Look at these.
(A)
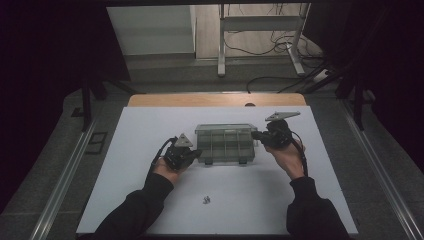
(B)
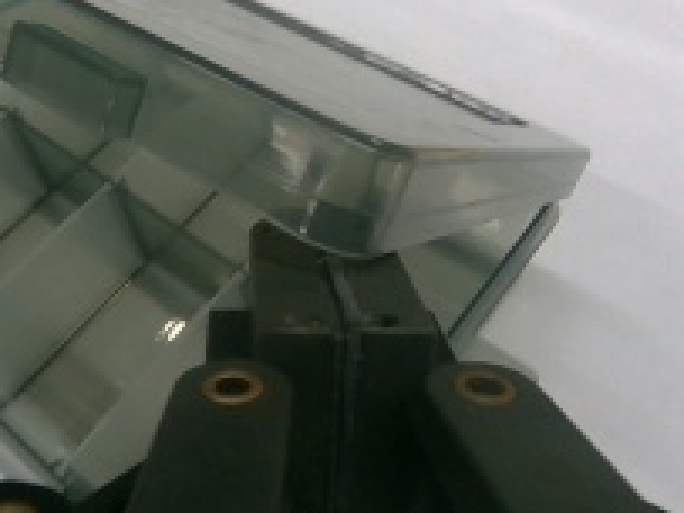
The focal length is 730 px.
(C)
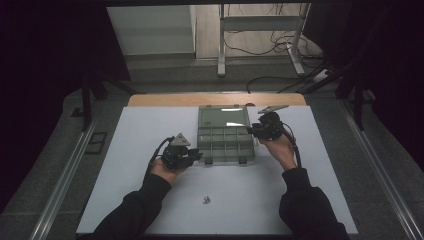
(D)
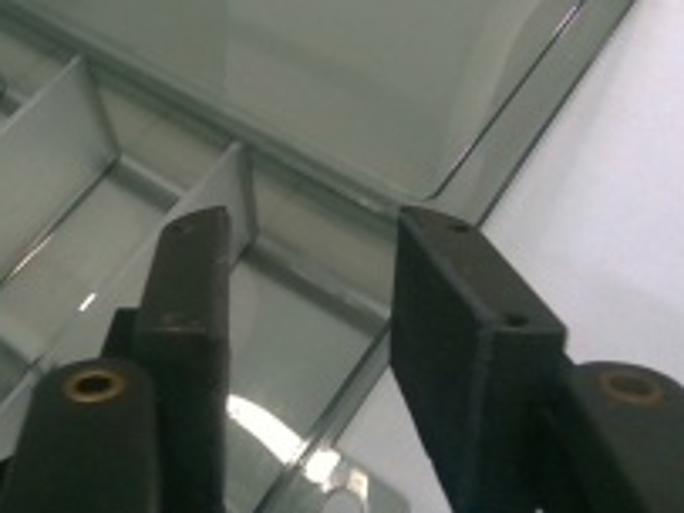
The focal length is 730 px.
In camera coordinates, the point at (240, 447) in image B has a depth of 6.4 centimeters.
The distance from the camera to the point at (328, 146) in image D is 20.8 centimeters.
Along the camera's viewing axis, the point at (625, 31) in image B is 27.4 centimeters out.
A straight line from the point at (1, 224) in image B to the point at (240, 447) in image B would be 19.6 centimeters long.
